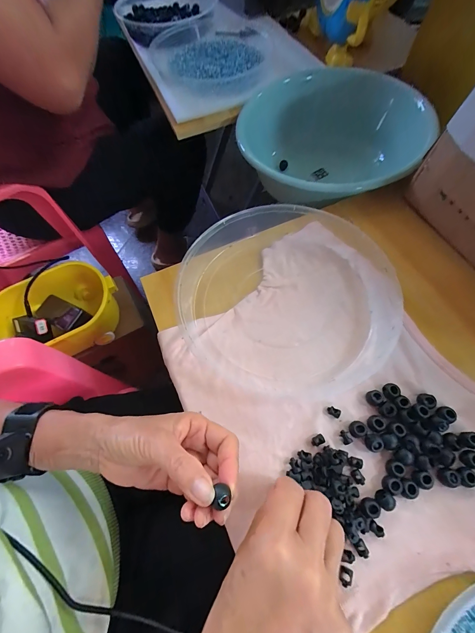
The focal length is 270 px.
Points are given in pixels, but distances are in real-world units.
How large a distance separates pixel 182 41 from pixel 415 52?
45.8cm

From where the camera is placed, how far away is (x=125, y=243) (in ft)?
3.469

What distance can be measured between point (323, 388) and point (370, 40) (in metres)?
0.741

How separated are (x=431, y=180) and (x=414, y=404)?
275mm

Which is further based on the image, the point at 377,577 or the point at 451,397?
the point at 451,397

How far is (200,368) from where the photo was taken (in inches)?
11.66

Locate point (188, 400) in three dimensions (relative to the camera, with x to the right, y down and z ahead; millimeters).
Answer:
(-53, 89, 279)

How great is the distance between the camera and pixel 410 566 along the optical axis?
0.212 meters

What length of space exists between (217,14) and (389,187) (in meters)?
0.559

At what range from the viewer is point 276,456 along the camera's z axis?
25.2cm

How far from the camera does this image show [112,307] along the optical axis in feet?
1.769

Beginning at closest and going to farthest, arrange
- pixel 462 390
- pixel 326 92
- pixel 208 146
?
pixel 462 390 < pixel 326 92 < pixel 208 146

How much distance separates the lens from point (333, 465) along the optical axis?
0.235m

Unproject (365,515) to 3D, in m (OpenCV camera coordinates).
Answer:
(0.108, 0.170, 0.225)

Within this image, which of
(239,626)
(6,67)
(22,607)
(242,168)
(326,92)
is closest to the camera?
(239,626)

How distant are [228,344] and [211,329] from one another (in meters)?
0.027

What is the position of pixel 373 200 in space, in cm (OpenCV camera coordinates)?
(19.2, -16.4, 39.5)

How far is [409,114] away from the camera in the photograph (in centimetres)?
42.2

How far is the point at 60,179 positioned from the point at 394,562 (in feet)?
2.510

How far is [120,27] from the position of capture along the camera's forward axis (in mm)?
623

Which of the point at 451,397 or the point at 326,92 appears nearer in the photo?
the point at 451,397

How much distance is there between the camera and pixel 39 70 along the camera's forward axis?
0.378 meters
